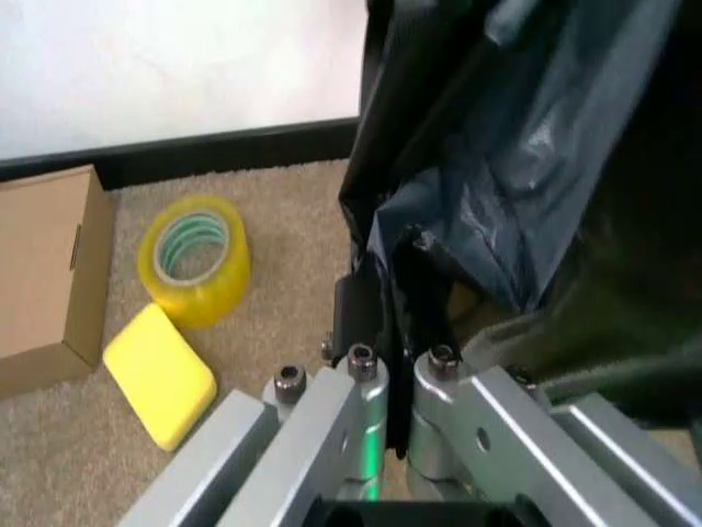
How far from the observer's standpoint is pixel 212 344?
1.321ft

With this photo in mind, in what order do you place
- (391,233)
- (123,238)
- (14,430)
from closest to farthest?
(391,233) < (14,430) < (123,238)

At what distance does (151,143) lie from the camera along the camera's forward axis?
478 mm

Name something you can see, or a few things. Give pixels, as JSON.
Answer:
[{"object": "film", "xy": [514, 165]}]

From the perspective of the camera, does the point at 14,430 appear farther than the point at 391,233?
Yes

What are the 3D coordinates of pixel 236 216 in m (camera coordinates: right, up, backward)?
(-0.140, 0.046, -0.431)

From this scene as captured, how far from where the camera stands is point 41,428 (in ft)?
1.169

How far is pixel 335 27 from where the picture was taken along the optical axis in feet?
1.390

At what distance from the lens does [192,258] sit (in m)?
0.442

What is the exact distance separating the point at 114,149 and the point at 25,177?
4.79 inches

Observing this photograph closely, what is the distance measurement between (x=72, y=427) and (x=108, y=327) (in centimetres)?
8.7

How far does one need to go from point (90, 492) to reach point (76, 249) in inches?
7.63

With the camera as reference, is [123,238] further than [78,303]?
Yes

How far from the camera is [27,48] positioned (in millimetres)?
383

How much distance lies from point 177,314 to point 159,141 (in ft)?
0.665

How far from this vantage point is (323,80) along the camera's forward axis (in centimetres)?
46.3

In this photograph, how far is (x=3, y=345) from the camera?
1.110 ft

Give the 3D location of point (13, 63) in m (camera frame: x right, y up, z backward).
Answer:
(-0.377, 0.171, -0.389)
